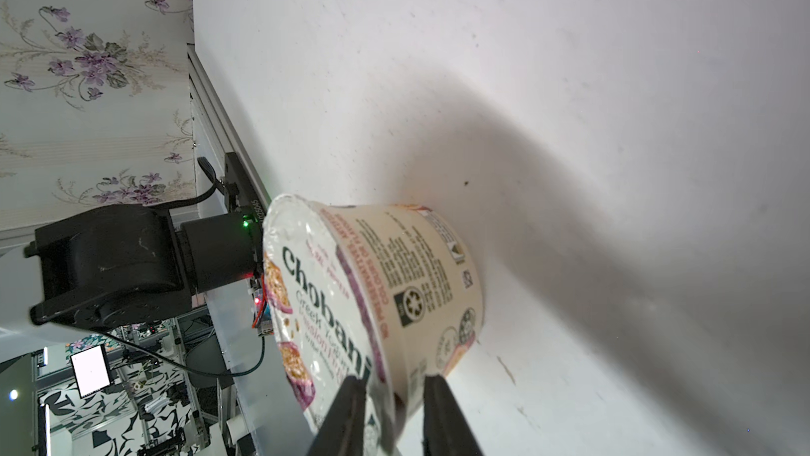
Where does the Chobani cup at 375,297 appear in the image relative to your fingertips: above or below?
above
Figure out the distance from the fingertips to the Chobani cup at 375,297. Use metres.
0.031 metres
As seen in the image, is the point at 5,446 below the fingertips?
yes
